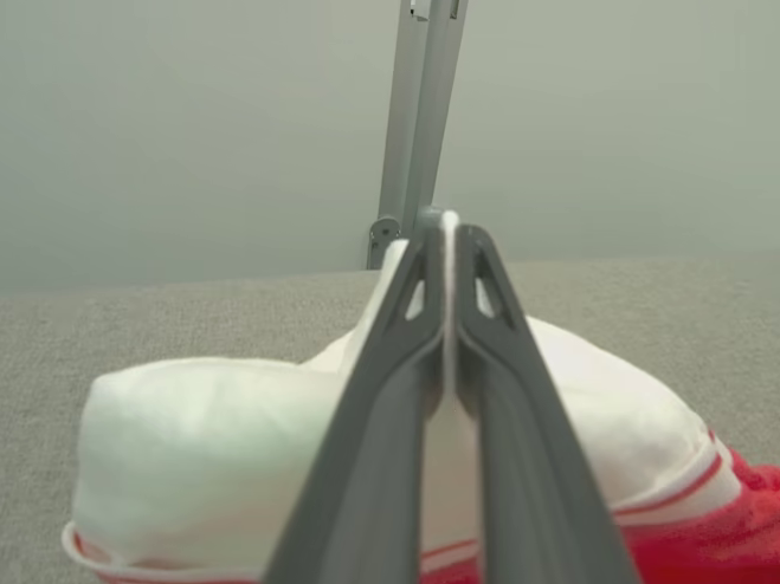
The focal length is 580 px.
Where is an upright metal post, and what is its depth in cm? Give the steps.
Pixel: (432, 41)
Opposite edges: (397, 33), (461, 41)
Span in pixels = sqrt((461 - 397)^2 + (41 - 33)^2) = 64 px
Physical span ≈ 6.9 cm
Depth = focal length * physical span / span in pixels = 580 * 6.9 / 64 = 62.5 cm
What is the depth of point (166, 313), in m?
0.310
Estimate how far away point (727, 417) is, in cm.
28.8
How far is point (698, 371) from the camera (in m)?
0.318
